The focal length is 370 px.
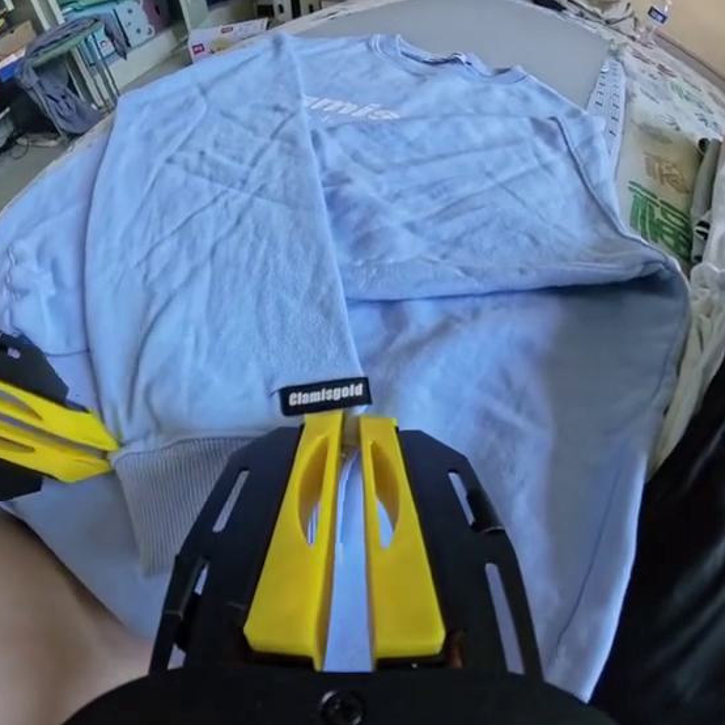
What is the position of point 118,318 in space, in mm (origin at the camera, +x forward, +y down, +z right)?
(254, -41, -188)

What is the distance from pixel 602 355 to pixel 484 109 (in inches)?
15.45

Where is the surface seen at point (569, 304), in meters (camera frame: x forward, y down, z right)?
(0.283, -0.054, 0.171)

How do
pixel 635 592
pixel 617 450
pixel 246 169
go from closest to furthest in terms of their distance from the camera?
pixel 635 592 → pixel 617 450 → pixel 246 169

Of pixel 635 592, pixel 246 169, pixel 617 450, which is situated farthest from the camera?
pixel 246 169

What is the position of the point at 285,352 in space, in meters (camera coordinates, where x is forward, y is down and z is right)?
(0.245, -0.007, -0.051)

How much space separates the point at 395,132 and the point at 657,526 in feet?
1.45

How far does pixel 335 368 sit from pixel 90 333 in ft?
0.65

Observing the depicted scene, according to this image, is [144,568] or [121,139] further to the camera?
[121,139]

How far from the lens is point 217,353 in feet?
0.80

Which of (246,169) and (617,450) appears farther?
(246,169)

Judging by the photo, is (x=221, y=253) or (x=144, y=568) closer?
(x=144, y=568)

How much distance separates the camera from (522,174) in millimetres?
367

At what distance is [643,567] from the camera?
158 millimetres

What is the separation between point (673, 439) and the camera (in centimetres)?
18.8

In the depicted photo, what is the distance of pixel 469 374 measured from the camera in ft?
0.81

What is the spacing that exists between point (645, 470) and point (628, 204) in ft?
1.20

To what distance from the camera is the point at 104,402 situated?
22.4cm

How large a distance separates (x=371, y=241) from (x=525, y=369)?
154mm

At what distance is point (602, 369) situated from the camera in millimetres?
252

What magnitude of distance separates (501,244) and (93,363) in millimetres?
342

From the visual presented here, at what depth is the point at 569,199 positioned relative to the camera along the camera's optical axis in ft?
1.15

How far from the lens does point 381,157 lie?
0.36 meters
